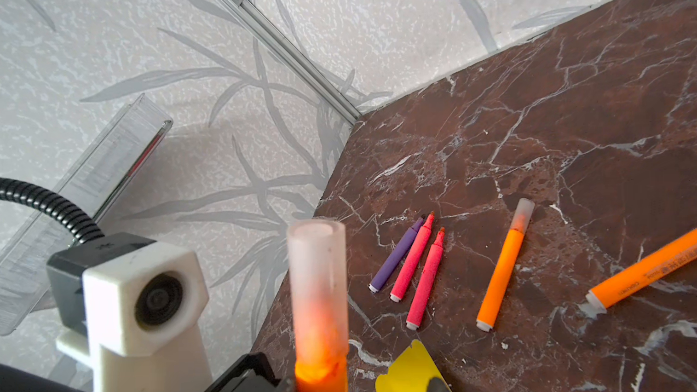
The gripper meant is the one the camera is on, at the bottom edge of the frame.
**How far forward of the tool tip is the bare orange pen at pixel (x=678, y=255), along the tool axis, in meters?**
I'd say 0.118 m.

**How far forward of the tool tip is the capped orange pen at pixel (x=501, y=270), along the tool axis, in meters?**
I'd say 0.186 m.

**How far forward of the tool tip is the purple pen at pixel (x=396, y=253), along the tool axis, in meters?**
I'd say 0.298 m.

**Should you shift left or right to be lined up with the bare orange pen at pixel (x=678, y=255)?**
I'd say right.

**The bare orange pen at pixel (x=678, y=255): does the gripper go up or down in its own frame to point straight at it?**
You'd move down.

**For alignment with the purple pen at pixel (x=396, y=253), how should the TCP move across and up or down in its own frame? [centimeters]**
It's 5.7 cm right and 15.2 cm down.

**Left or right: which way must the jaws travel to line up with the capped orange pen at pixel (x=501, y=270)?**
Looks like right.

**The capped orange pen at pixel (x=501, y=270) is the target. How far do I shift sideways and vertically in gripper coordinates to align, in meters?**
Shift 0.144 m right and 0.097 m down.

